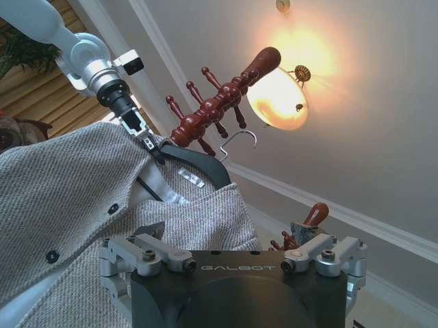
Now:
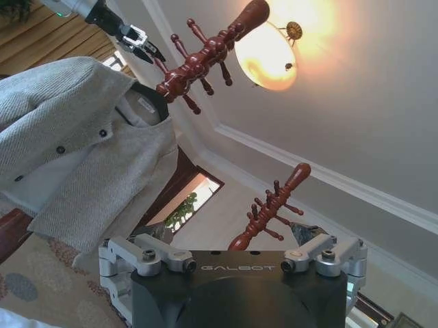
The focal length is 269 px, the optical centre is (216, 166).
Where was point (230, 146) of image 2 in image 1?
[242, 184]
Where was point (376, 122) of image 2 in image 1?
[391, 159]
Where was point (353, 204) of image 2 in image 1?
[374, 244]
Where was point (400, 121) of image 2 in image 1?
[417, 158]
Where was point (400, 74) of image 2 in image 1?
[413, 112]
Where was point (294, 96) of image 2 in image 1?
[305, 135]
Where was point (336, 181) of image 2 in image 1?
[354, 220]
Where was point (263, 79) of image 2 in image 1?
[274, 119]
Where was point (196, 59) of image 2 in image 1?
[210, 105]
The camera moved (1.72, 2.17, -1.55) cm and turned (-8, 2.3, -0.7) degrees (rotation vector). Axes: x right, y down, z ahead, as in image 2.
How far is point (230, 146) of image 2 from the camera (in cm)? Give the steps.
Same point in image 1: (242, 184)
Lens distortion: small
Without the rotation = (242, 184) rotated by (8, -2.3, 0.7) degrees = (231, 147)
Disparity in x = 231 - 230 = 1 px, too small to triangulate
Estimated depth ≈ 455.8 cm
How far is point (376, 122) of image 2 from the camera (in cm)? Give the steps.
Same point in image 1: (391, 159)
Lens distortion: small
Without the rotation = (391, 159) rotated by (8, -2.3, 0.7) degrees = (378, 124)
Disparity in x = 378 - 376 = 2 px, too small to triangulate
Estimated depth ≈ 209.5 cm
